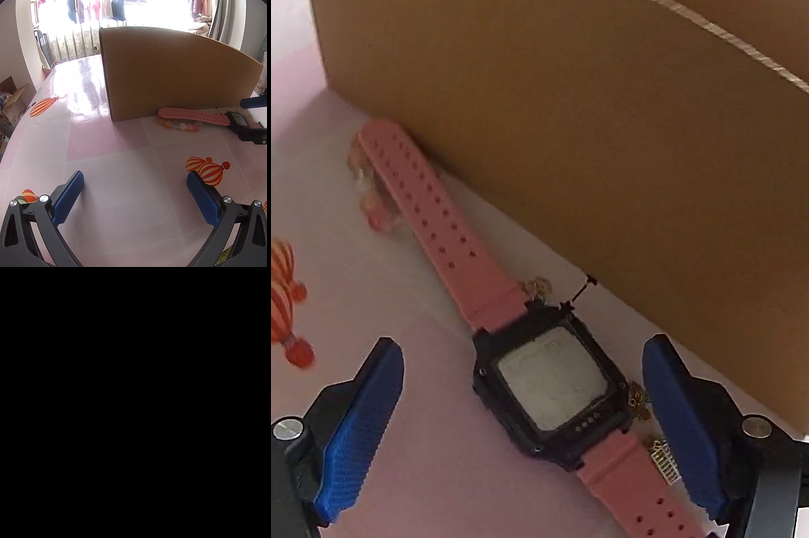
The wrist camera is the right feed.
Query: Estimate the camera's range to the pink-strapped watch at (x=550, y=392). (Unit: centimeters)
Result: Roughly 13.2 centimeters
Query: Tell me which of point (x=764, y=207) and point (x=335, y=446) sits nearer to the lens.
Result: Point (x=335, y=446)
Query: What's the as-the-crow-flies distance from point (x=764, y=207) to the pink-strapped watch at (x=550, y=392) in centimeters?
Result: Roughly 8.5 centimeters
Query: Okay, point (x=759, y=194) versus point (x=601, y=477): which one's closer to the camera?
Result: Point (x=759, y=194)
